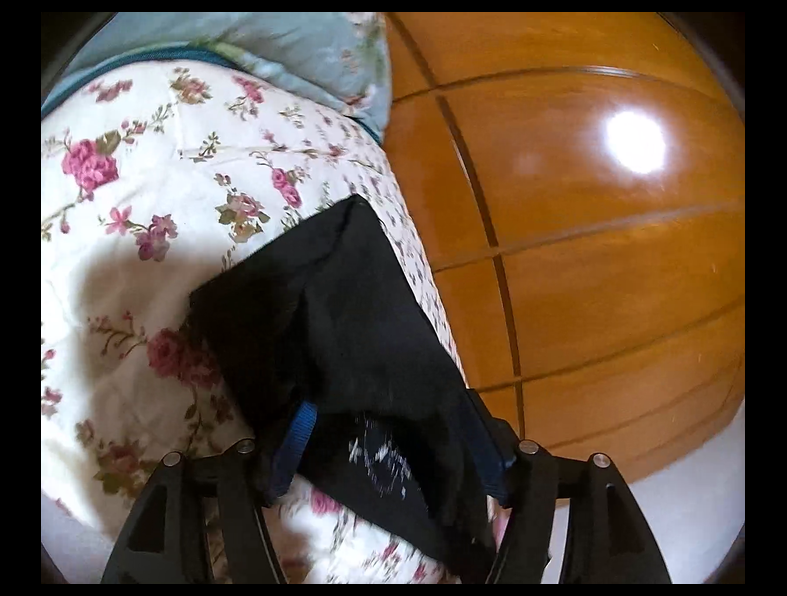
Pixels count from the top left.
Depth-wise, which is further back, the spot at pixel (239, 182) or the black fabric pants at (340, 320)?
The black fabric pants at (340, 320).
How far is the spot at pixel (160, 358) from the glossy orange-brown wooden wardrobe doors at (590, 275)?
28.4 inches.
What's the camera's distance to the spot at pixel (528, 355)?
25.2 inches.
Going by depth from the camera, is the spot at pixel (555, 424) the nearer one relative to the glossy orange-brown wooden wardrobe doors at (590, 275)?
No.
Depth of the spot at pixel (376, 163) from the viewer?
14.0 inches.
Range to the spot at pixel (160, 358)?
2.5 inches.
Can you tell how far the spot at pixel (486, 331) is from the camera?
25.1 inches.
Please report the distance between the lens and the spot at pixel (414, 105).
16.8 inches.
